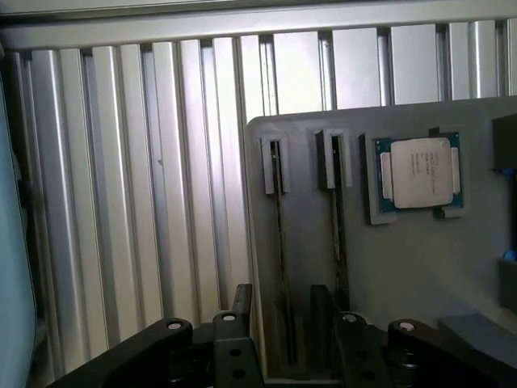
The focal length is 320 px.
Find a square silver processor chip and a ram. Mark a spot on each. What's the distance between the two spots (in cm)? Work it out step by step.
Square silver processor chip: at (420, 171), depth ~ 19.5 cm
Ram: at (280, 242), depth ~ 20.9 cm
Gap across the image ~ 9.7 cm
Depth gap = 20.9 - 19.5 = 1.4 cm
Straight-line distance = sqrt(gap across the image**2 + depth gap**2) = sqrt(9.7**2 + 1.4**2) = 9.8 cm
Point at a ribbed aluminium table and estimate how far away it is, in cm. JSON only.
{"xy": [121, 202], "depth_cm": 22.0}
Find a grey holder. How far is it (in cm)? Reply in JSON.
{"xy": [404, 275], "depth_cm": 21.2}
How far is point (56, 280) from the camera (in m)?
0.221
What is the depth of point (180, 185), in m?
0.220
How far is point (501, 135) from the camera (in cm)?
20.0
